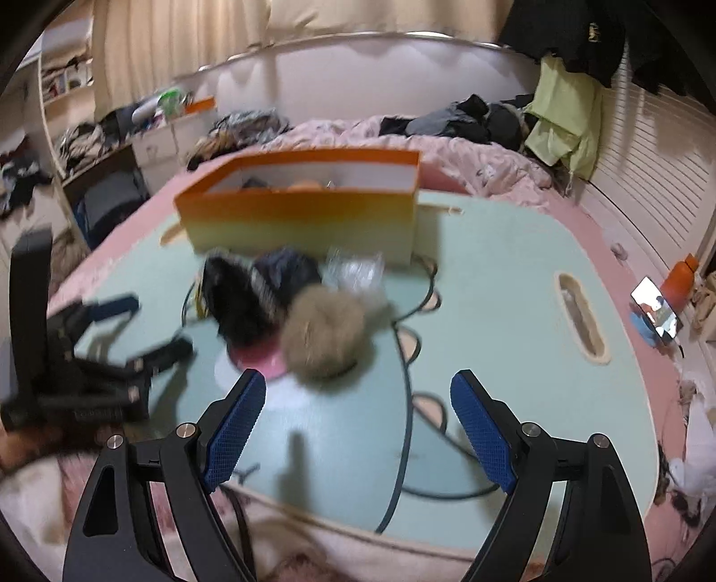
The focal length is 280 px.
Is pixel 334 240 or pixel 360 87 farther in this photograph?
pixel 360 87

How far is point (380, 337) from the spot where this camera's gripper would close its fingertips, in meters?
0.05

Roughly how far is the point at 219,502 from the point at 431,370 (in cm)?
14.1

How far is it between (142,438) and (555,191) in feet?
4.07

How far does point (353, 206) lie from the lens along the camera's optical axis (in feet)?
0.62

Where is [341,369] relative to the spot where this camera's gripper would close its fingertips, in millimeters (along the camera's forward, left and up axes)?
(23, 9, -3)

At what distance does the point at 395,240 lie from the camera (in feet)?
0.66

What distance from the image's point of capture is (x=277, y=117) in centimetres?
115.4

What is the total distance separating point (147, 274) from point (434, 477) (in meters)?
0.32

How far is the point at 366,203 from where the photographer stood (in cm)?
18.5

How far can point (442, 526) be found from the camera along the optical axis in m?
0.09

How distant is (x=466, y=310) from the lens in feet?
0.61

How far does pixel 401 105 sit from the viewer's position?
1.08 meters

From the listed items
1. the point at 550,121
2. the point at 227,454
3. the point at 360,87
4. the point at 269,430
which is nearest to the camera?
the point at 227,454

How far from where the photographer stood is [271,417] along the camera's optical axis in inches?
5.41

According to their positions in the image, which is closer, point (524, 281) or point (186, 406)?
point (186, 406)

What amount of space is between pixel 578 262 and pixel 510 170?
50.8 centimetres

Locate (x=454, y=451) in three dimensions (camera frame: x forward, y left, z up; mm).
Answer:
(118, -50, -78)

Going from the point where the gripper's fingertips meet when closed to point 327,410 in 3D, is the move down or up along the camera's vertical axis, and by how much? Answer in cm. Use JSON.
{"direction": "down", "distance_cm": 2.4}

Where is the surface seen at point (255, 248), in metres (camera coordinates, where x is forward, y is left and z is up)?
(0.247, 0.095, 0.048)

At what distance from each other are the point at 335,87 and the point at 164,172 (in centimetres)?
98.9

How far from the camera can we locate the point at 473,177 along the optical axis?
0.60 metres

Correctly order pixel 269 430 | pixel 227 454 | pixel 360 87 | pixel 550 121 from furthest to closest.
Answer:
1. pixel 360 87
2. pixel 550 121
3. pixel 269 430
4. pixel 227 454

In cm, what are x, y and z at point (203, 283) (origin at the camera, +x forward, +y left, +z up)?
(14.4, 8.9, 0.9)

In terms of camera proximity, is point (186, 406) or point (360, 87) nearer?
point (186, 406)

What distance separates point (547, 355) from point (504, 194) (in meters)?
0.60

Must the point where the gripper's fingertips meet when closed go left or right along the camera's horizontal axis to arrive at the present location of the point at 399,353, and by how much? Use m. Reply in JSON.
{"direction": "right", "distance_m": 0.026}
